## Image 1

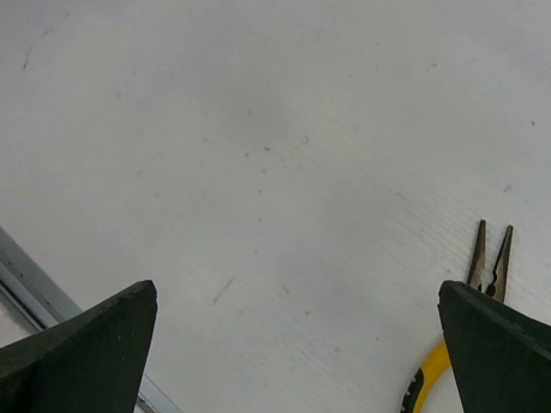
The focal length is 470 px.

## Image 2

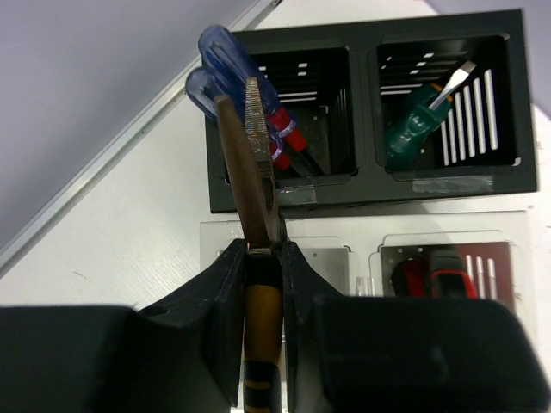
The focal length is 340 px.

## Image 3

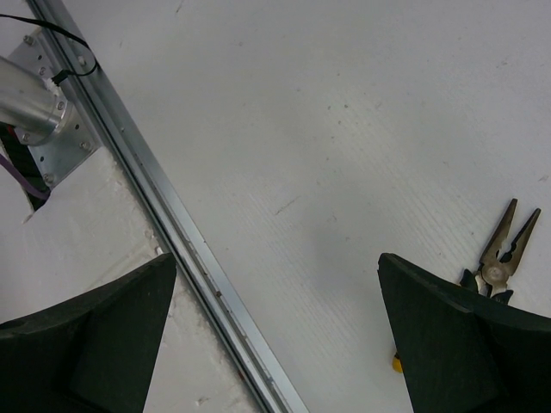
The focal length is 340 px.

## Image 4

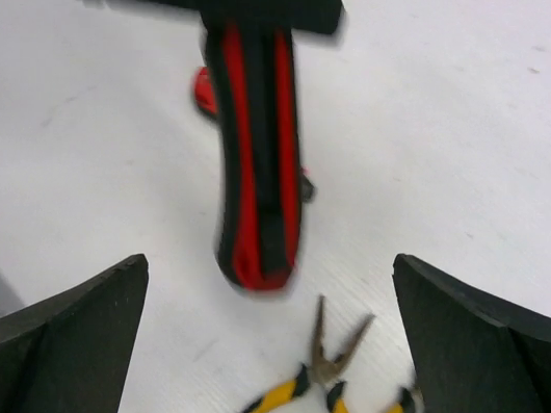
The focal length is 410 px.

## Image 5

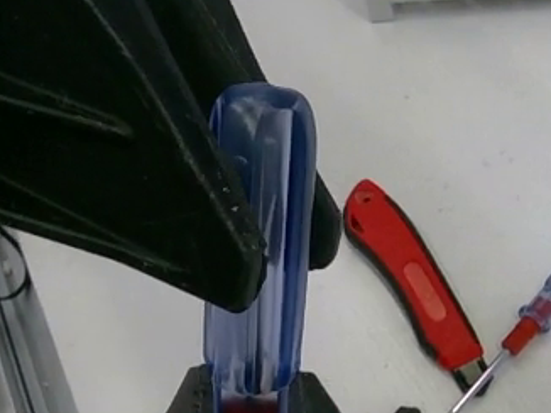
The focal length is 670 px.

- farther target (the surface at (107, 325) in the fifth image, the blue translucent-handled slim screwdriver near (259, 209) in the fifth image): surface at (107, 325) in the fifth image
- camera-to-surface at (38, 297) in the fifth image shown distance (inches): 20.4
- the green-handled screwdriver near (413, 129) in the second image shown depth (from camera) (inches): 9.1
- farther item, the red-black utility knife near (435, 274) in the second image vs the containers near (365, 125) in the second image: containers
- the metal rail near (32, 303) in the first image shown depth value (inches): 15.0
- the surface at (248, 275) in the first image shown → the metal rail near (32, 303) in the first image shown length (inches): 7.1
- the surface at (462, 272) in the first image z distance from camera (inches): 12.1
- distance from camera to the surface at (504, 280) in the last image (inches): 16.4
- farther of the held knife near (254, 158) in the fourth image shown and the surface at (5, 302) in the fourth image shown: surface at (5, 302) in the fourth image shown
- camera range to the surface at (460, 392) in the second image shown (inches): 1.1
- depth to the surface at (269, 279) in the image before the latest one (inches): 7.5
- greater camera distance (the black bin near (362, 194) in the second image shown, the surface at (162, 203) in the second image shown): surface at (162, 203) in the second image shown
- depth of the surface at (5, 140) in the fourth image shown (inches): 15.2
